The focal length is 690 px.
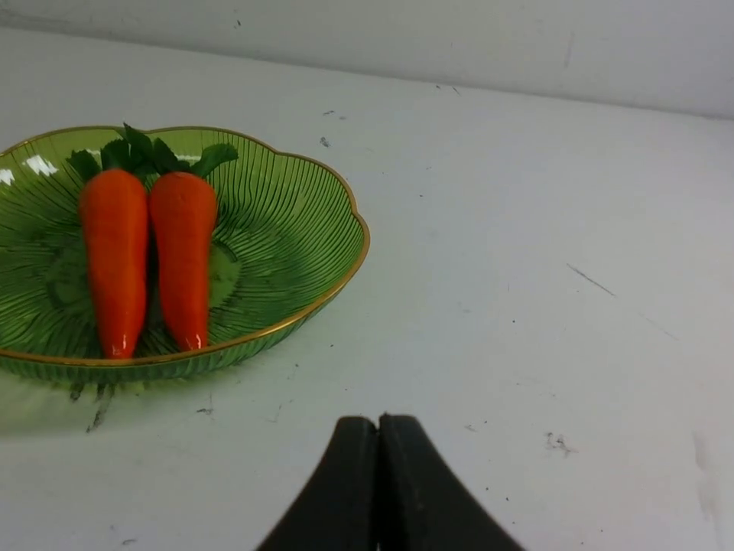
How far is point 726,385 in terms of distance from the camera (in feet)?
1.238

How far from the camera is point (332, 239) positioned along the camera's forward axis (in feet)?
1.382

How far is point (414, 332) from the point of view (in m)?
0.389

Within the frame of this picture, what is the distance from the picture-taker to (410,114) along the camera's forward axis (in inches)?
26.48

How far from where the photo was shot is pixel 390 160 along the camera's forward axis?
58.1cm

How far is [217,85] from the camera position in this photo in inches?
27.12

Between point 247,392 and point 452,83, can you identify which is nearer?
point 247,392

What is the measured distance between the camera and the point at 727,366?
15.38 inches

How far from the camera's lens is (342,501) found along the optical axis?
8.6cm

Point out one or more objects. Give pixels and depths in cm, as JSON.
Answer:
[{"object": "green plate", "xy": [279, 214], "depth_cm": 46.1}]

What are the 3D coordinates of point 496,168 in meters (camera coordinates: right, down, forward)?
(0.109, -0.089, 0.586)

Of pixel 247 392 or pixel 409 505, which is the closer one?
pixel 409 505

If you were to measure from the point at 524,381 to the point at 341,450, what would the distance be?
0.277 metres

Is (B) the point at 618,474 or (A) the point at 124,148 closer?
(B) the point at 618,474

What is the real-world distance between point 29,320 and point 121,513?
0.134 metres

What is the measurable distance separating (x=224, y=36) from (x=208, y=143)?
338 millimetres

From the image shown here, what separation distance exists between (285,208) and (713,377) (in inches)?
10.83

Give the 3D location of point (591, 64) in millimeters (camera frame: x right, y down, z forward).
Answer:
(239, -224, 750)
